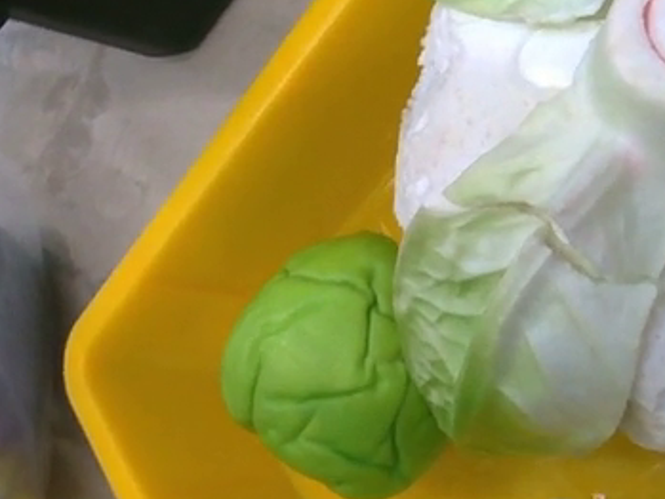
Prompt: How far is the spot at pixel column 136, row 98 from where the picture was taken (cm)? Number only.
Response: 35.0

Prompt: For this image, determine the depth of the spot at pixel column 408, row 122. Give it in cm. Number only.
Response: 17.6

Prompt: Could you figure out which of the spot at pixel column 572, row 397 and the spot at pixel column 355, row 221 is farther away?
Response: spot at pixel column 355, row 221

